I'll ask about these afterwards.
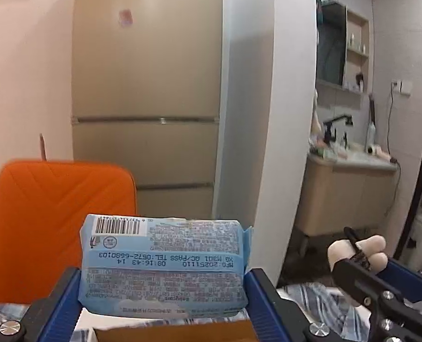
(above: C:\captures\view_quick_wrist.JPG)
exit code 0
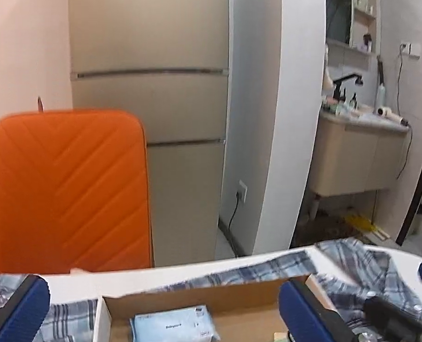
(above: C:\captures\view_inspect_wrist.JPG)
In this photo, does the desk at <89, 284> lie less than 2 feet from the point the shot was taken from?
Yes
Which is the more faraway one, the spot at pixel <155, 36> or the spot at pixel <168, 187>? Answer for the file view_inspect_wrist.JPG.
spot at pixel <168, 187>
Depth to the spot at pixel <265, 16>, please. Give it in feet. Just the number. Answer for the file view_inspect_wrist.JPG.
3.6
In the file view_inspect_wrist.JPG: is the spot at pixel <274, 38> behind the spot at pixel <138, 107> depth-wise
Yes
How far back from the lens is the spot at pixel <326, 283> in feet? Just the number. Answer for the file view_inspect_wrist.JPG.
1.2
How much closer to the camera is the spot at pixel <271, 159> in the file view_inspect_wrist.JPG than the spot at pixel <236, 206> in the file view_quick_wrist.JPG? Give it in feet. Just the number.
0.8
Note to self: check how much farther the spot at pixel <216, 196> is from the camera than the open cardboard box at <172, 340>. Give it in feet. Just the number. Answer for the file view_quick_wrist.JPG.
4.5
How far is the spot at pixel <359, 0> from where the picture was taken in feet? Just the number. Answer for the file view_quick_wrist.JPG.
5.5
